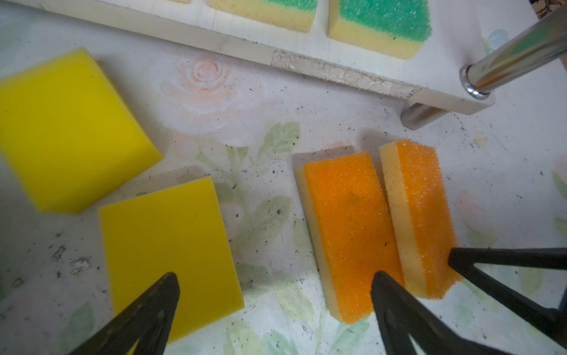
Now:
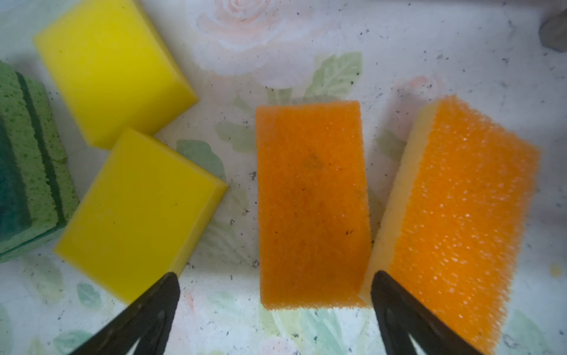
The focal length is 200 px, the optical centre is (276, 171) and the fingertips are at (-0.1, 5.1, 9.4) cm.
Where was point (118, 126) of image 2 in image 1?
[79, 189]
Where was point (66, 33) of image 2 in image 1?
[17, 92]
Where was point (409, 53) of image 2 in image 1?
[330, 125]
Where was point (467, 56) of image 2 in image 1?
[365, 129]
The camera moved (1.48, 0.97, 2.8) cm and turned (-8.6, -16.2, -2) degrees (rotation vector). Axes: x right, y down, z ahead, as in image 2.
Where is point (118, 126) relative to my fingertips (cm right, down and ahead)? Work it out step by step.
Match in image 1: (79, 189)
Lens distortion: small
With the camera's turn undone = (79, 189) rotated by (8.6, 16.2, 2) degrees = (168, 153)
Disparity in x = 168 - 118 = 50 px
Pixels from centre = 168 - 276 = -108 px
Depth = (focal length * move right - pixels from centre * move ahead) / disparity = (200 * 1.48 - (-108) * 2.8) / 50 = (296 - (-302.4)) / 50 = 598.4 / 50 = 12.0 cm
Right of the camera ~ -9.5 cm
Down from the camera ~ -2.5 cm
From the fingertips = (right, down, depth) - fingertips = (-9.5, -2.5, 12.0) - (-0.1, 5.1, 9.4) = (-9.4, -7.6, 2.6) cm
If I closed now, would that point be between the fingertips? no
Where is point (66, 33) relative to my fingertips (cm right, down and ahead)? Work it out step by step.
Match in image 1: (17, 92)
Lens distortion: small
With the camera's turn undone = (17, 92) rotated by (8.6, 16.2, 2) degrees = (122, 74)
Disparity in x = 122 - 66 = 56 px
Pixels from centre = 122 - 276 = -154 px
Depth = (focal length * move right - pixels from centre * move ahead) / disparity = (200 * 1.48 - (-154) * 2.8) / 56 = (296 - (-431.2)) / 56 = 727.2 / 56 = 13.0 cm
Right of the camera ~ -13.7 cm
Down from the camera ~ -8.4 cm
From the fingertips = (right, down, depth) - fingertips = (-13.7, -8.4, 13.0) - (-0.1, 5.1, 9.4) = (-13.6, -13.5, 3.6) cm
If I closed now, would that point be between the fingertips? no
